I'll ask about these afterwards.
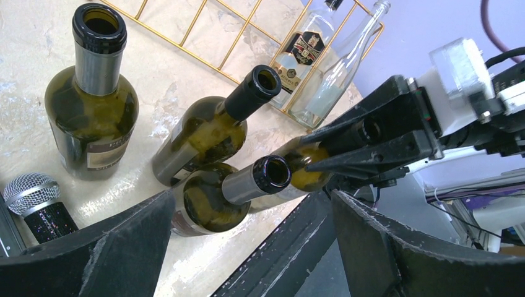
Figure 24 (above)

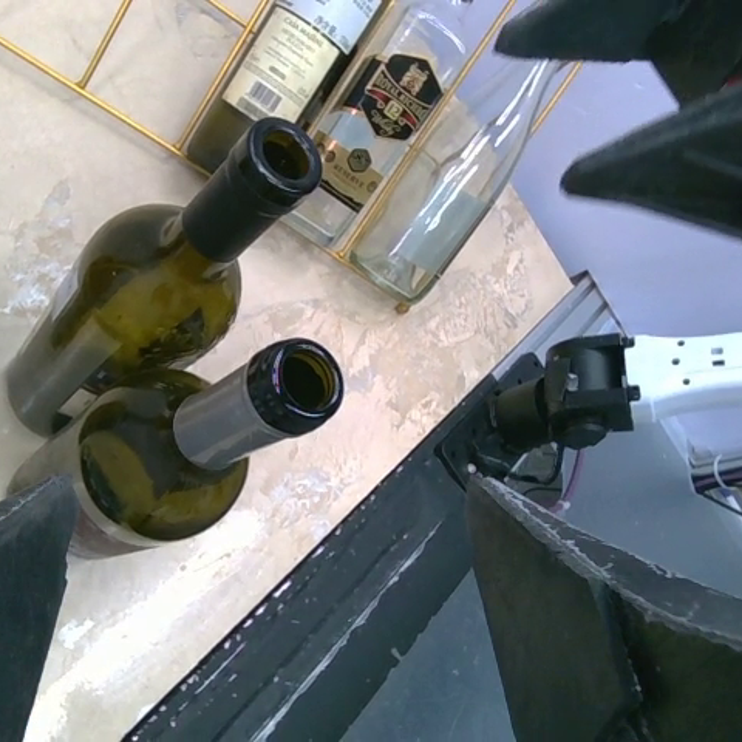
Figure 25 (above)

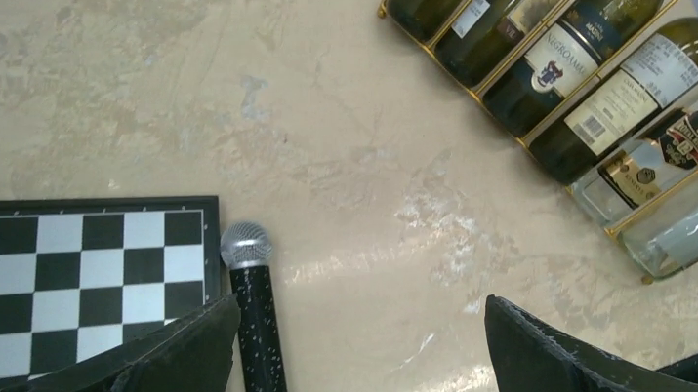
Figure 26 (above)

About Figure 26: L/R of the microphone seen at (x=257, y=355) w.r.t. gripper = Left
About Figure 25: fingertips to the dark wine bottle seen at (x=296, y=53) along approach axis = 42.5cm
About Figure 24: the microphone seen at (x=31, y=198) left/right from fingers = Left: 26.1cm
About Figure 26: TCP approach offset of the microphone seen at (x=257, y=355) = 9.6cm
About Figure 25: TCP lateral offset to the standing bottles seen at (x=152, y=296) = Left: 5.5cm
